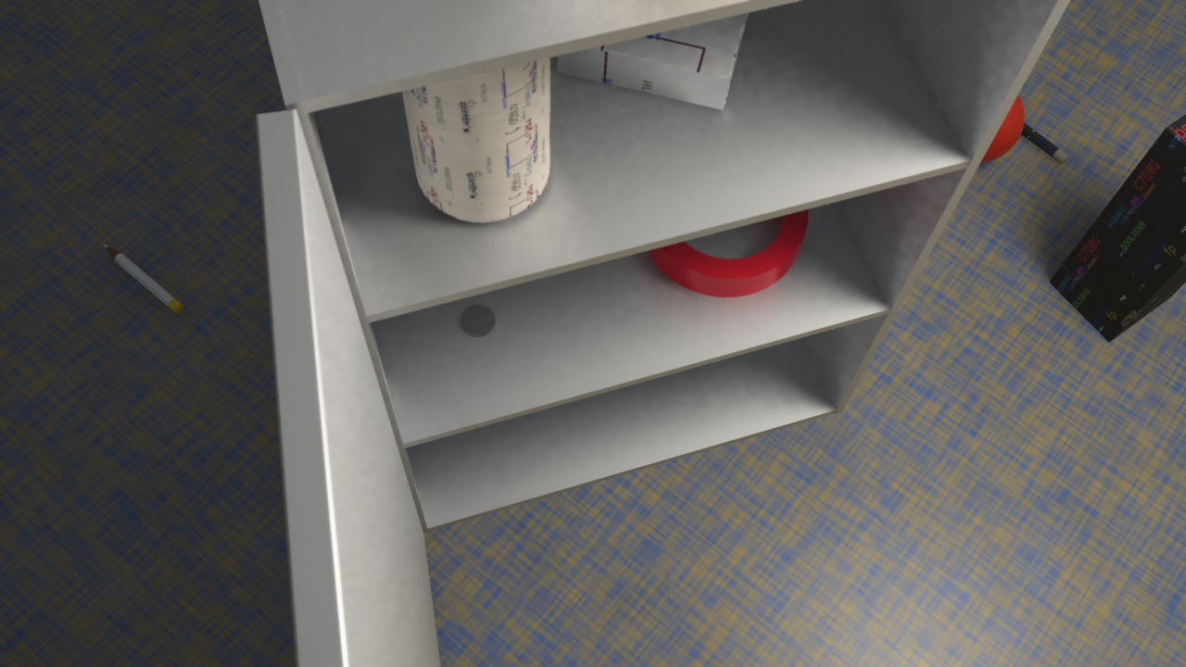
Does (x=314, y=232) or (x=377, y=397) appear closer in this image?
(x=314, y=232)

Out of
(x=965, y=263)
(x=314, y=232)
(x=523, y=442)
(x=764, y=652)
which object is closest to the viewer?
(x=314, y=232)

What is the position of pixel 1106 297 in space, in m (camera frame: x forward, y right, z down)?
(0.913, 0.390, -0.027)

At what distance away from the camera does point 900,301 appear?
74.8 centimetres

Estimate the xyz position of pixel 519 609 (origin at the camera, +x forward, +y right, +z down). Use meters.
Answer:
(0.829, -0.051, 0.190)

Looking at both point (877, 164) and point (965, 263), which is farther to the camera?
point (965, 263)

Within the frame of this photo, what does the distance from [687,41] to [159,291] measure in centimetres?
50.8

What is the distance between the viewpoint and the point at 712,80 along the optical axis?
60.1cm

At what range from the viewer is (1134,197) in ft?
2.740

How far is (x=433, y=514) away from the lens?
0.851 metres

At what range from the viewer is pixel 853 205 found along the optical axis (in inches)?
30.22

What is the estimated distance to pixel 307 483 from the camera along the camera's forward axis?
35.4cm

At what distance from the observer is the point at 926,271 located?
963 mm

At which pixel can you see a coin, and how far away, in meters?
[477, 320], 0.739 meters

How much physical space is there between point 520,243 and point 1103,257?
520mm

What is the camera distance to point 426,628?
0.715 m

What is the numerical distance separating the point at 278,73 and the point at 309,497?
0.158 metres
